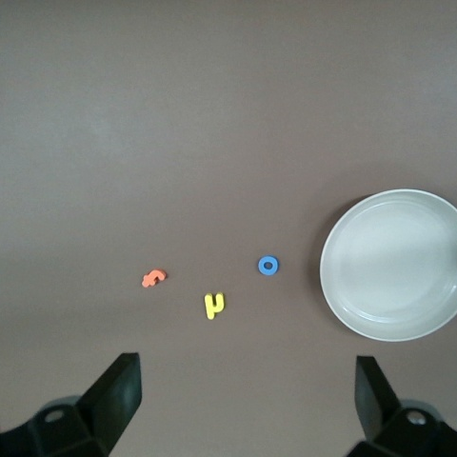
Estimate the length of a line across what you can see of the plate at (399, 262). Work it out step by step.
Real size ≈ 19.7 cm
Opposite edges: (399, 189), (399, 340)
Size in the image = 340 - 189 = 151 px
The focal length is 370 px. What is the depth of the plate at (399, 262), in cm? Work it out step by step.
Distance = focal length * real size / size in the image = 370 * 19.7 / 151 = 48.3 cm
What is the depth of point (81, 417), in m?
0.11
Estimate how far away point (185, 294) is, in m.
0.49
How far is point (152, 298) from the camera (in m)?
0.49
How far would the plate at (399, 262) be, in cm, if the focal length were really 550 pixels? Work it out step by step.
Distance = focal length * real size / size in the image = 550 * 19.7 / 151 = 71.8 cm
